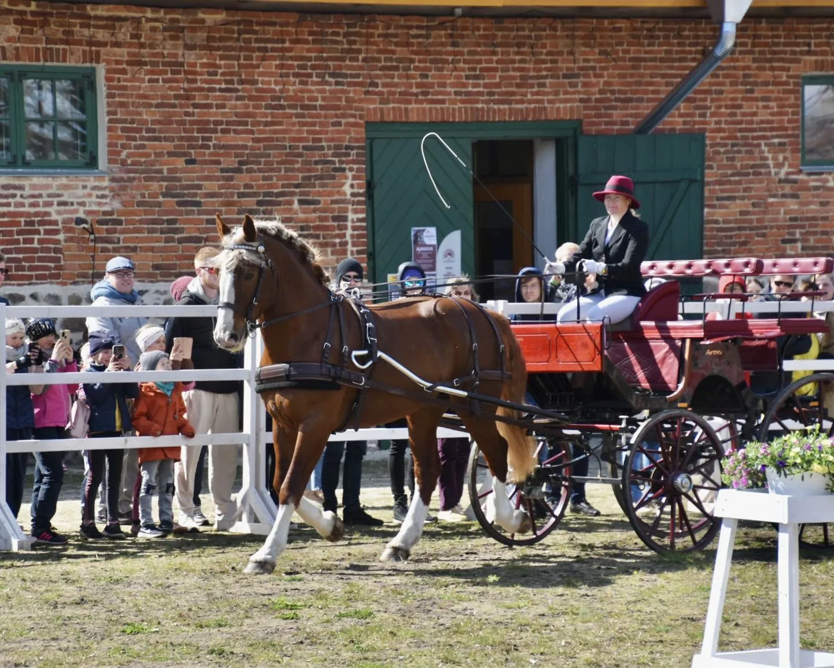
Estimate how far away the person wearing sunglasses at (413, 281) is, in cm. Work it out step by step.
Edges: (411, 261), (411, 295)
Physical span ≈ 28.0 cm
Apparent span = 295 − 261 = 34 px
Focal length ≈ 2650 px
Distance from the camera = focal length × physical span / apparent span = 2650 × 28.0 / 34 = 2182.4 cm
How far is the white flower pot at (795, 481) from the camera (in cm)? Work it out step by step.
Edges: (766, 480), (828, 485)
Physical span ≈ 24.9 cm
Apparent span = √((828 − 766)² + (485 − 480)²) = 62 px
Distance from the camera = focal length × physical span / apparent span = 2650 × 24.9 / 62 = 1064.3 cm
